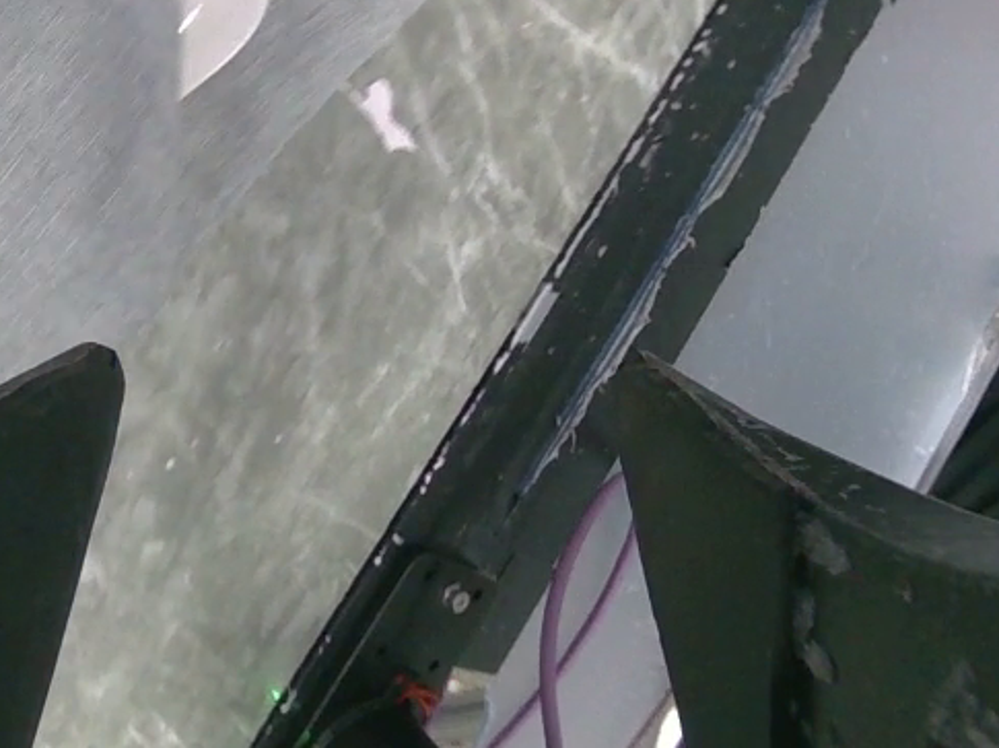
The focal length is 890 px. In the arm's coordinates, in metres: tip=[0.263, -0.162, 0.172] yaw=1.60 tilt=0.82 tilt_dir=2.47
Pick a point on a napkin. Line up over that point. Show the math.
Napkin: at (75, 91)
Going straight down, the gripper lands at: (120, 207)
Offset right in the picture ≈ -0.010 m
Offset up in the picture ≈ 0.032 m
Picture right, in the arm's axes = (cos(yaw), sin(yaw)) = (cos(1.60), sin(1.60)) = (-0.029, 1.000)
Picture up, in the arm's axes = (-sin(yaw), cos(yaw)) = (-1.000, -0.029)
Move = offset right × picture right + offset up × picture up = -0.010 × (-0.029, 1.000) + 0.032 × (-1.000, -0.029) = (-0.032, -0.011) m
Goal = tip + move = (0.263, -0.162) + (-0.032, -0.011) = (0.231, -0.173) m
Distance to move = √((-0.032)² + (-0.011)²) = 0.034 m
Already lined up (within 0.02 m)? 0.034 ≥ 0.02, so no
